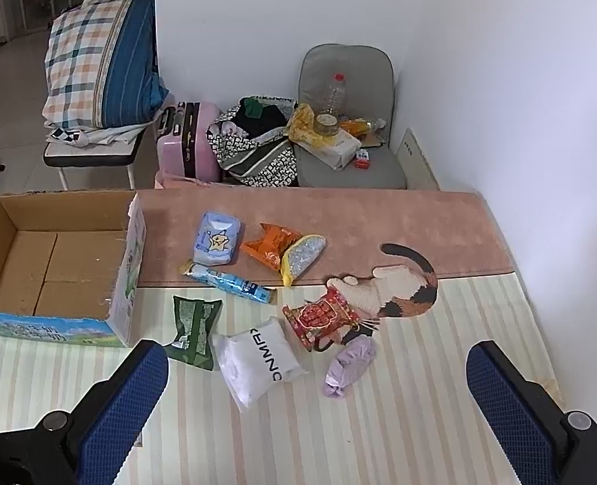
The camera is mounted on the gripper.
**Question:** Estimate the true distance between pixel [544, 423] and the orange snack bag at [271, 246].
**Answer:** 23.8 inches

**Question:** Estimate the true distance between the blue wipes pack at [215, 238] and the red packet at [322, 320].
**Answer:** 9.8 inches

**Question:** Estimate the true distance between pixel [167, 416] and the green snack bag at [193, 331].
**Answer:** 5.8 inches

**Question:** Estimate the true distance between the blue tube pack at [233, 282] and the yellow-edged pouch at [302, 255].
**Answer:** 5.4 inches

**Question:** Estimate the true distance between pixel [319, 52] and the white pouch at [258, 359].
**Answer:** 47.2 inches

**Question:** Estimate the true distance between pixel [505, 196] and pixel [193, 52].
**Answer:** 48.4 inches

